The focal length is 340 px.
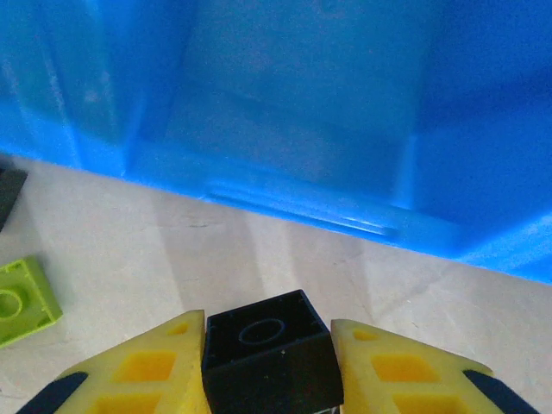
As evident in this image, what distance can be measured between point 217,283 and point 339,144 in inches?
3.79

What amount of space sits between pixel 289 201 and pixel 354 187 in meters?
0.069

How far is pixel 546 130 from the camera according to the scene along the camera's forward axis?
11.3cm

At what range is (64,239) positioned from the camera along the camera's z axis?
159mm

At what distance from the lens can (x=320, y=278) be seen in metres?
0.184

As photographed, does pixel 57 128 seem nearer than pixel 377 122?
Yes

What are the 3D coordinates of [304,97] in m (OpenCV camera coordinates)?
(0.017, -0.057, 0.174)

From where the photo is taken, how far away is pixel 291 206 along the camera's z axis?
0.124 meters

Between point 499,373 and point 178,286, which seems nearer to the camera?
point 178,286

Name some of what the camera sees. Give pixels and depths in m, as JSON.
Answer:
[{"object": "blue tray", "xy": [285, 112], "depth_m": 0.173}, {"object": "small black cube lego", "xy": [269, 341], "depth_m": 0.076}]

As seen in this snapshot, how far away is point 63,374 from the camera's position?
63 millimetres

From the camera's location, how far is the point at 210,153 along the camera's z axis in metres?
0.166

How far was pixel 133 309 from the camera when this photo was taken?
0.166 m

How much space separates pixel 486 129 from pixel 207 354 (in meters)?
0.137

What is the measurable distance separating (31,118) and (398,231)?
12.8cm

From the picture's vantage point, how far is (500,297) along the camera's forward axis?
0.208 meters

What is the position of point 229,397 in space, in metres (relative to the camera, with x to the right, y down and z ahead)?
(-0.009, 0.039, 0.070)

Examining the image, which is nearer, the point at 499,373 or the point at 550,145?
the point at 550,145
